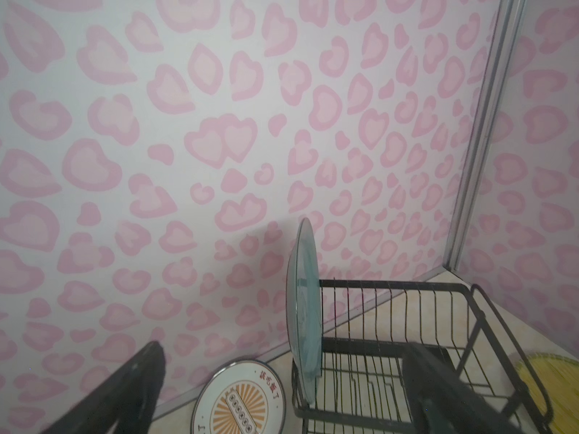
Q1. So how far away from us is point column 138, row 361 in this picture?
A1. 7.9 cm

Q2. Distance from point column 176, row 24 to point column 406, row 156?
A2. 49.9 cm

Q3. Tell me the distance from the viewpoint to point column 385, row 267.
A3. 69.9 cm

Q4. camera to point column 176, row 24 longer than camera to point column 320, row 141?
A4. no

